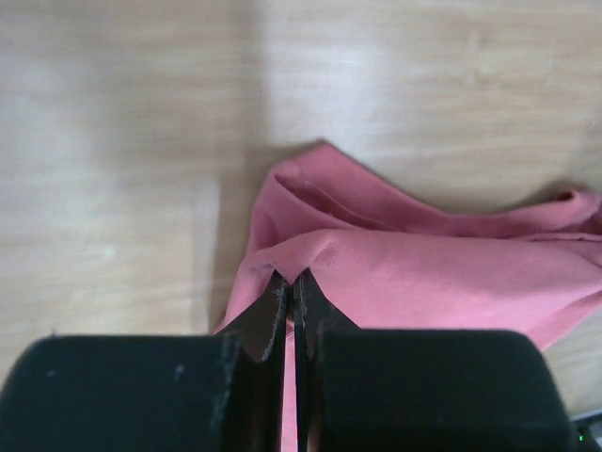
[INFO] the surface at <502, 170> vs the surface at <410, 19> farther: surface at <502, 170>
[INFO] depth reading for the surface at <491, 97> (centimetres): 17.7
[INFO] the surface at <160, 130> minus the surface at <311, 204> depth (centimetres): -2.8
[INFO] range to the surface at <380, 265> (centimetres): 17.7
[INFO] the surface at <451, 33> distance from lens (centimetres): 15.4
